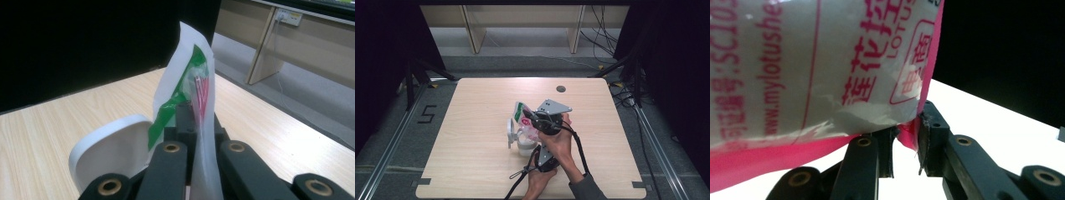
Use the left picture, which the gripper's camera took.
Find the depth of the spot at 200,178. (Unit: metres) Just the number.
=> 0.074
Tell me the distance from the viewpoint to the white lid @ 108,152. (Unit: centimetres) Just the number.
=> 14.5
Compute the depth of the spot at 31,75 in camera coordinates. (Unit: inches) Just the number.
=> 21.7
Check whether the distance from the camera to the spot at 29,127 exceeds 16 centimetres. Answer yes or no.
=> yes
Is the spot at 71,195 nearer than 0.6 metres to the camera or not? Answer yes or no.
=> yes
